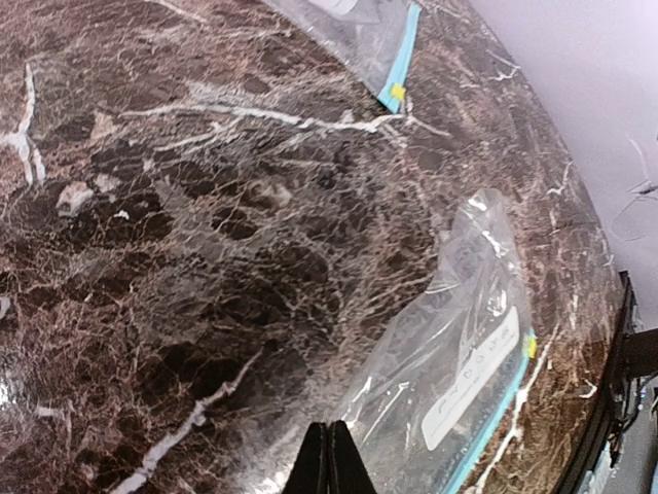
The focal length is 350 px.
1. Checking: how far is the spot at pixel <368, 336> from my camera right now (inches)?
about 6.5 in
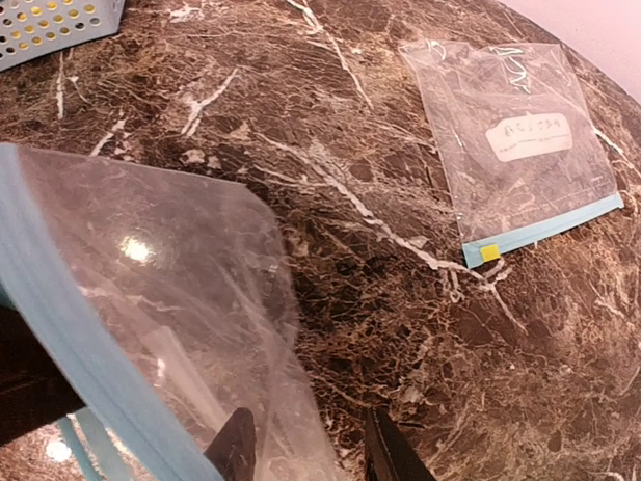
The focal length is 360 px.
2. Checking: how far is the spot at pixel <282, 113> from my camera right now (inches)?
about 9.3 in
